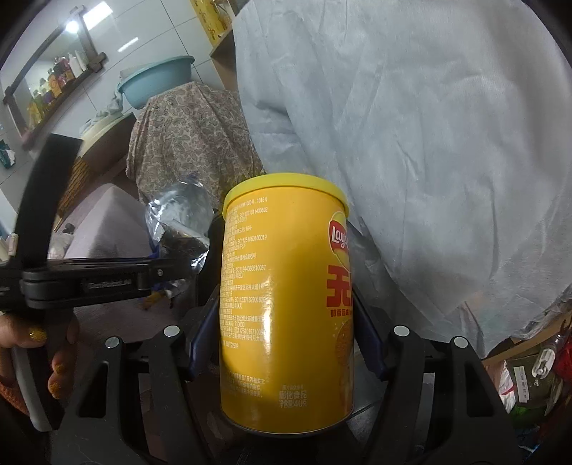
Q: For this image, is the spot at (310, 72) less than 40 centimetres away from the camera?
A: yes
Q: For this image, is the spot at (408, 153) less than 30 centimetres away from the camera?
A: yes
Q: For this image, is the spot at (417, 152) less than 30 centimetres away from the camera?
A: yes
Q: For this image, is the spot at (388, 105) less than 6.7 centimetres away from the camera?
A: no
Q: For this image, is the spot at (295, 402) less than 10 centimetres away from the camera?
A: yes
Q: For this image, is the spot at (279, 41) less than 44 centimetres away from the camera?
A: yes
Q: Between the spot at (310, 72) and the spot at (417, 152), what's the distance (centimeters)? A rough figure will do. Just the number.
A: 15
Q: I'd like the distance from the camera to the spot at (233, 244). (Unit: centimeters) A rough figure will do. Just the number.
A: 9
